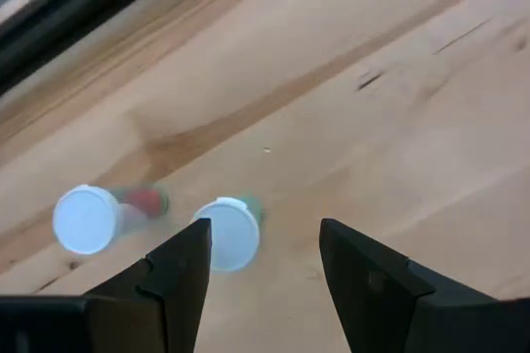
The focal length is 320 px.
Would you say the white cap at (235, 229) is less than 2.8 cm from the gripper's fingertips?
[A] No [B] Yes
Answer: [B]
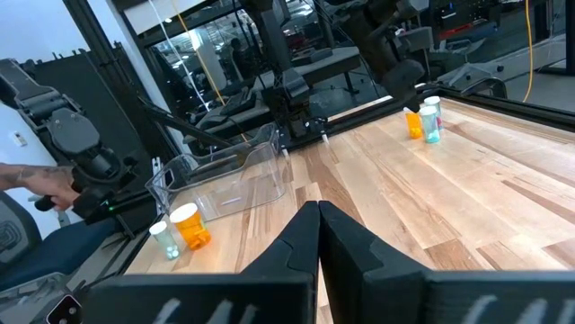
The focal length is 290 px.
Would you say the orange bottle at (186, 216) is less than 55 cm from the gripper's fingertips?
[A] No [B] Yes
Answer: [B]
